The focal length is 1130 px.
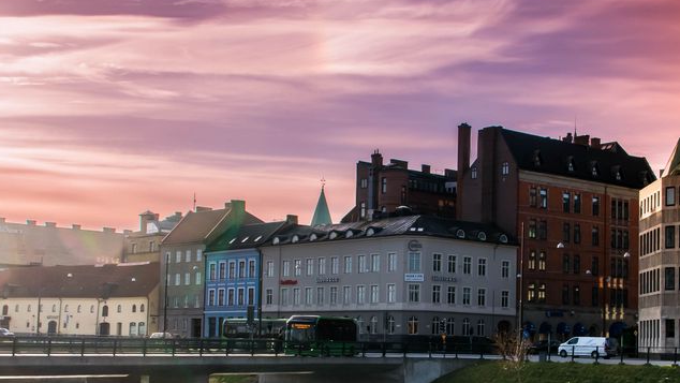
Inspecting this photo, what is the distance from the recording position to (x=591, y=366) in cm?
7249

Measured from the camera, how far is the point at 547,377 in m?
73.8

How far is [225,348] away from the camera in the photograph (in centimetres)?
7185

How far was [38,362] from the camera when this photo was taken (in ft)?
197

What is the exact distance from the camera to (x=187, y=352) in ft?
237

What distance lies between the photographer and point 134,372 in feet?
212

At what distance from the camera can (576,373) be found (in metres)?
72.5

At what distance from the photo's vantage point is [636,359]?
252 ft

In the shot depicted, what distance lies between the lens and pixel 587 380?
2782 inches
